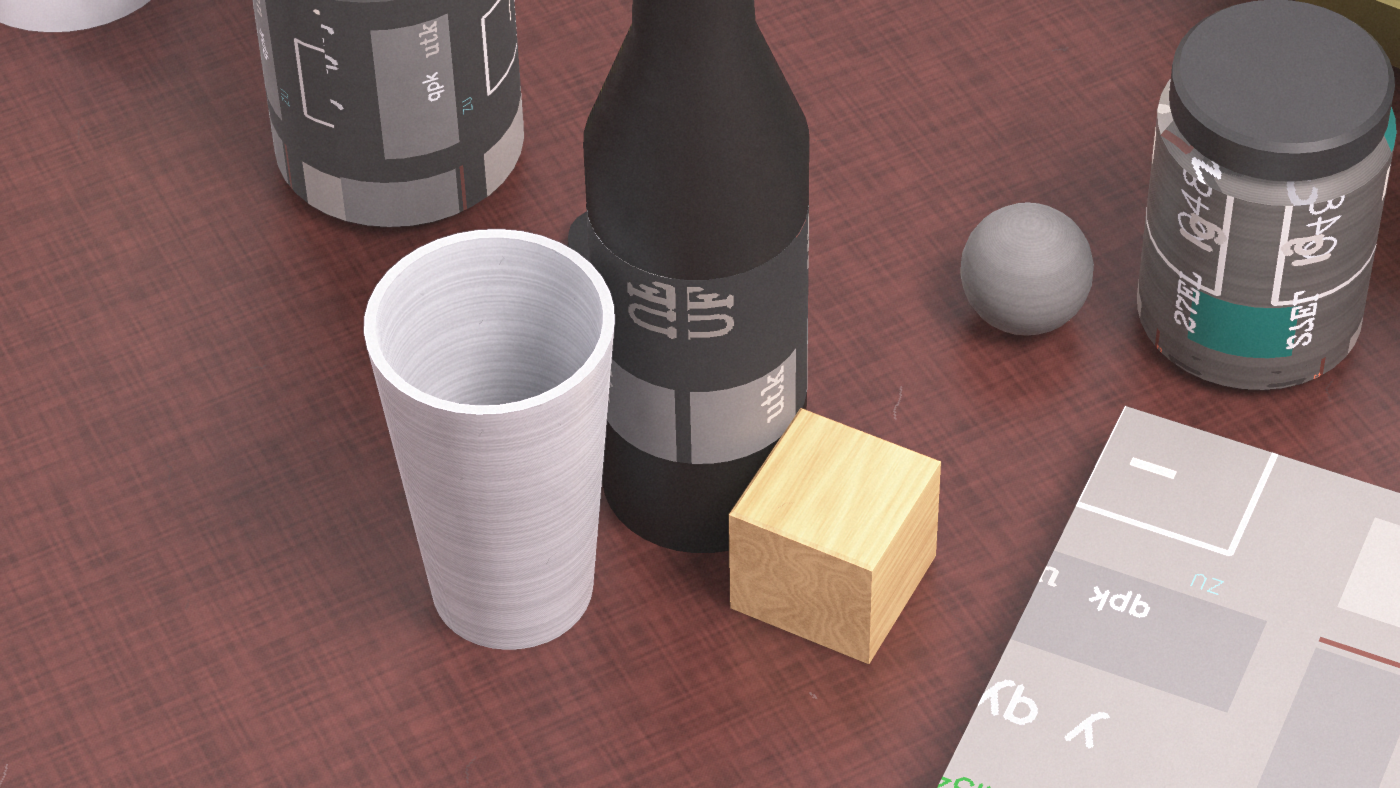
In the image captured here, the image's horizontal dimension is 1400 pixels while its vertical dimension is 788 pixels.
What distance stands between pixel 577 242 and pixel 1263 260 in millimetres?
217

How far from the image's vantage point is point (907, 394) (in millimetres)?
1079

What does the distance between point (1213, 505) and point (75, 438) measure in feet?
1.099

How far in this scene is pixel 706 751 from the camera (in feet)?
3.262

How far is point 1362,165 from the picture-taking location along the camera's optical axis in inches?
40.04

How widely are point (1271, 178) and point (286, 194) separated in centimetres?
31.8

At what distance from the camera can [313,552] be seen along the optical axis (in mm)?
1043

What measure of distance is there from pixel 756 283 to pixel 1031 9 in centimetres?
26.5

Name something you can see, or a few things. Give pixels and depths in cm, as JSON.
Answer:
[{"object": "block", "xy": [834, 535], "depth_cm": 98.8}, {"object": "ball", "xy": [1027, 269], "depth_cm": 106.5}]

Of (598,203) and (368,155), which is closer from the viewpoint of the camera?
(598,203)

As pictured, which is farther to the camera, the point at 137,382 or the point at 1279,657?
the point at 137,382

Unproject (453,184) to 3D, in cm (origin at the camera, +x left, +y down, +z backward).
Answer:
(7.6, -6.5, -111.3)

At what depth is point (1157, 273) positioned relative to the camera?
1.063 meters

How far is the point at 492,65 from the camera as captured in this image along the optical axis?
1093mm

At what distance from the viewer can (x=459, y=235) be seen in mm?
969

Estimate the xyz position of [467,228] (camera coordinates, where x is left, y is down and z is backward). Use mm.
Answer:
(72, -52, -1127)

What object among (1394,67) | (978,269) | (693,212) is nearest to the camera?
(693,212)

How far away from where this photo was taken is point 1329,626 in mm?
992
